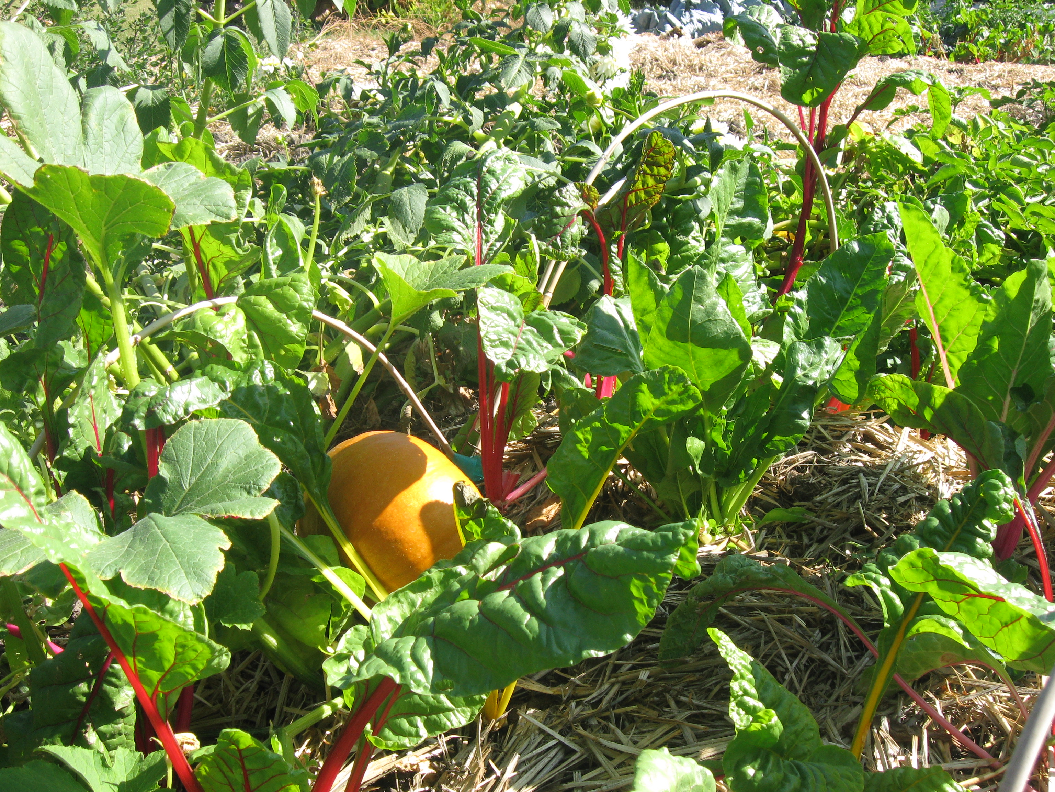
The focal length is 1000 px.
Out of the crinkled chard leaf at (x=518, y=608) and the green plant stem at (x=882, y=677), which is closer in?
A. the green plant stem
B. the crinkled chard leaf
B. the crinkled chard leaf
From the camera, how far is the orange pumpkin?
A. 2384 millimetres
B. 1263 millimetres
B. 1263 millimetres
does the camera sit more than 410 millimetres from the fuzzy leaf at (x=165, y=556)
A. No
B. Yes
B. Yes
Need depth of point (x=299, y=417) from the camera.
A. 580 millimetres
B. 1222 millimetres
C. 2571 millimetres
D. 276 millimetres
B. 1222 millimetres
